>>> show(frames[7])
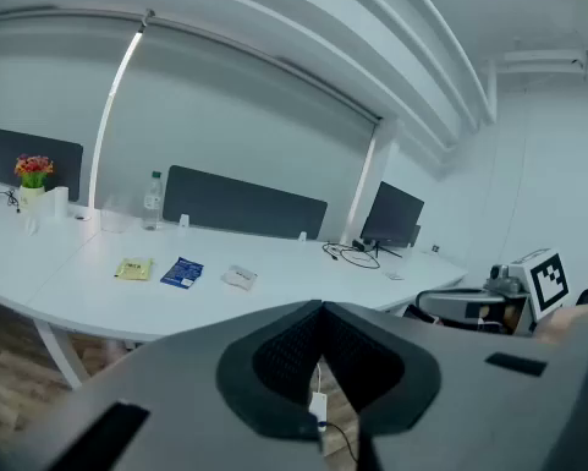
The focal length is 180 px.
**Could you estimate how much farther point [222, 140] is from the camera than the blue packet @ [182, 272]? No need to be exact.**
~46 centimetres

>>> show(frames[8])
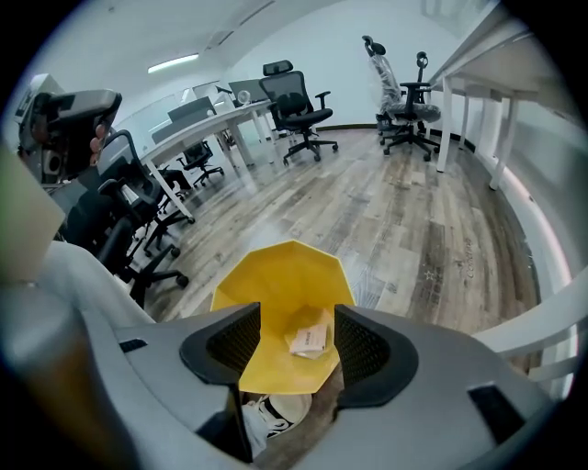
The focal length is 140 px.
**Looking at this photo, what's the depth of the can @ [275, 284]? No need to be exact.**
~30 centimetres

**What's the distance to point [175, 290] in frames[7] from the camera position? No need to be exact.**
~42 centimetres

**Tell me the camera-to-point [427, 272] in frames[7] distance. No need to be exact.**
~105 centimetres

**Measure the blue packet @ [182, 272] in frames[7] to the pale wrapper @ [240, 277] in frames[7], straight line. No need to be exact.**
~16 centimetres

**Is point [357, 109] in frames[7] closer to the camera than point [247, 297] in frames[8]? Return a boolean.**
False

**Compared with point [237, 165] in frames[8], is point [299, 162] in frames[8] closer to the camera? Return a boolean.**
True

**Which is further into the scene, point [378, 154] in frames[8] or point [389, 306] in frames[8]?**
Point [378, 154] in frames[8]

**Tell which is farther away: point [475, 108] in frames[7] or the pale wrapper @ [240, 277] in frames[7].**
Point [475, 108] in frames[7]

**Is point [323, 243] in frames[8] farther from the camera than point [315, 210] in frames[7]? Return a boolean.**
False

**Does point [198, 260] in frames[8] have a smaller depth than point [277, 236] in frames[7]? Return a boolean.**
True

